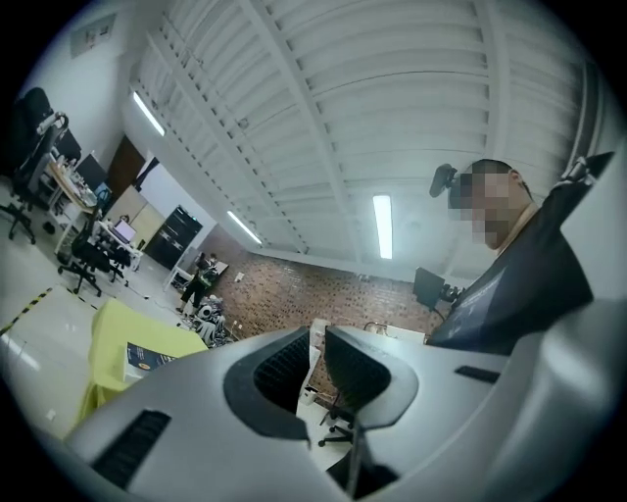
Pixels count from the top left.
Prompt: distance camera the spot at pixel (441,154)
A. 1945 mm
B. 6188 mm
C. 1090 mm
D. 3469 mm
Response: C. 1090 mm

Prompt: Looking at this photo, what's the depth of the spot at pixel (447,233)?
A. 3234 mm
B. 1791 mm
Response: B. 1791 mm

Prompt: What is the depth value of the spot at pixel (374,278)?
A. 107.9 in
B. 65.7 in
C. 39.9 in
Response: A. 107.9 in

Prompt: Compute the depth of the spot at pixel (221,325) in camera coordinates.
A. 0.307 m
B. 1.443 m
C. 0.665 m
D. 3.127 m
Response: D. 3.127 m

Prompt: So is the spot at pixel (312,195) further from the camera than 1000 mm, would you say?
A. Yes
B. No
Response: A. Yes

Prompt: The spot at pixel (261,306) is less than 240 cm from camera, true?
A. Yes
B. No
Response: B. No

